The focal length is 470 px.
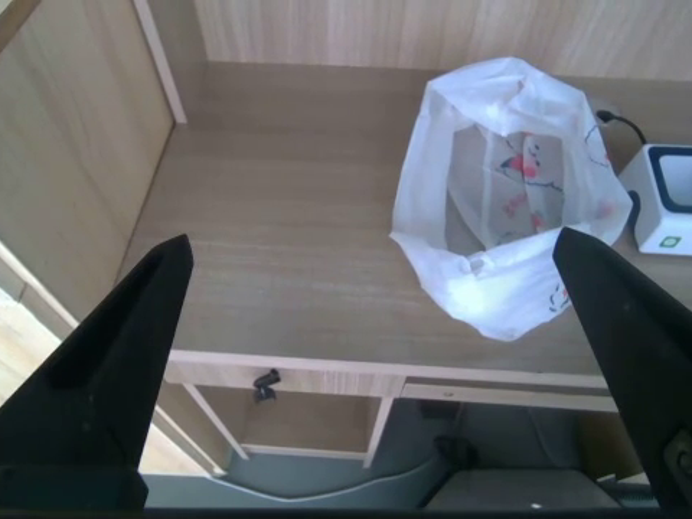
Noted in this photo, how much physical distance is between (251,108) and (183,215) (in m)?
0.21

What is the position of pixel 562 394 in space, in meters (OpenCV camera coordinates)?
(0.252, 0.158, 0.568)

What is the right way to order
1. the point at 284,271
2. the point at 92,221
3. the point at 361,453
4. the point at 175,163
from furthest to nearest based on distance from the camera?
the point at 361,453 > the point at 175,163 > the point at 284,271 > the point at 92,221

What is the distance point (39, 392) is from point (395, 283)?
0.46 metres

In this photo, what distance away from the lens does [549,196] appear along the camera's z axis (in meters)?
0.59

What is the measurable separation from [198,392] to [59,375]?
2.113ft

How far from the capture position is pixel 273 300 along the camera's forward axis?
1.644 ft

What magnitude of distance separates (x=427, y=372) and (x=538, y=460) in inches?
31.36

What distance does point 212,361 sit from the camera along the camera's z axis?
479 mm

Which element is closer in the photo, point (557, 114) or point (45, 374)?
point (45, 374)

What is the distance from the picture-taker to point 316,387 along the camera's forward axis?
0.57m

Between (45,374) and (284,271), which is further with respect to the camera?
(284,271)

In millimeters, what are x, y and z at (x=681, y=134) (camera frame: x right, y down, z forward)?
(456, -170, 676)

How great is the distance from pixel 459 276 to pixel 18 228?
1.140 feet

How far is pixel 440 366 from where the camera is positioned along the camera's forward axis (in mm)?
466

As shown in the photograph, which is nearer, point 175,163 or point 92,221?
point 92,221

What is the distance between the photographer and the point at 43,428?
0.07 m

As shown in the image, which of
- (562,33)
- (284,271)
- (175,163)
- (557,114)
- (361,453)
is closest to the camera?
(284,271)

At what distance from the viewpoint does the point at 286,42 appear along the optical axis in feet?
2.33

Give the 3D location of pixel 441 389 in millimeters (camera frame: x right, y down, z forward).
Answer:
(112, 154, 567)

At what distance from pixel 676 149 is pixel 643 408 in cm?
57.9

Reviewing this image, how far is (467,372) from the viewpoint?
0.47 m

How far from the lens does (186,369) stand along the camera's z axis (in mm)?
540
